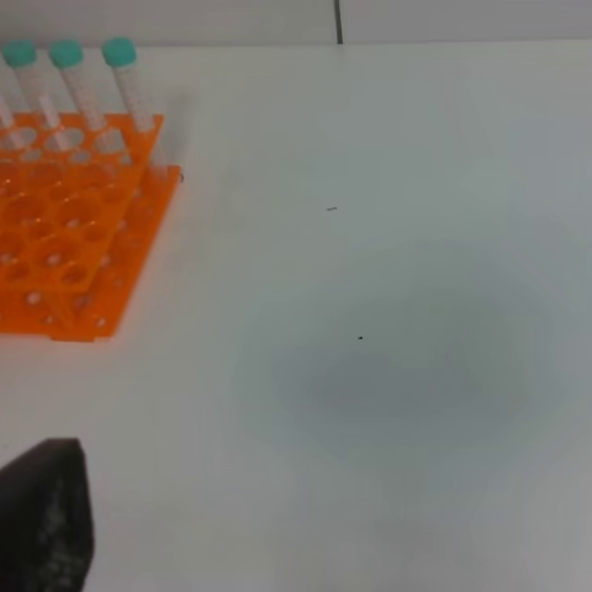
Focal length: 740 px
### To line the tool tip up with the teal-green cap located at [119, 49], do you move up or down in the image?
up

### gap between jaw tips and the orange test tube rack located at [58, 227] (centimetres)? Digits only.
42.0

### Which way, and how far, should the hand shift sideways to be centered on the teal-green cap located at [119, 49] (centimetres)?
left: 14.6

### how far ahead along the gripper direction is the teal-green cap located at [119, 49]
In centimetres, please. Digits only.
39.6

